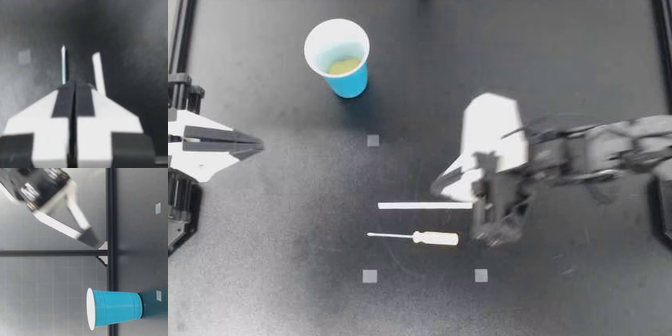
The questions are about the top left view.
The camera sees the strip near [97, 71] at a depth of 32 cm.
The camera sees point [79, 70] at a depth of 32 cm.
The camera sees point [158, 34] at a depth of 33 cm.
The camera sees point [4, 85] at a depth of 33 cm.
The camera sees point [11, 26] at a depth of 35 cm.
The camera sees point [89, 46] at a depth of 33 cm.
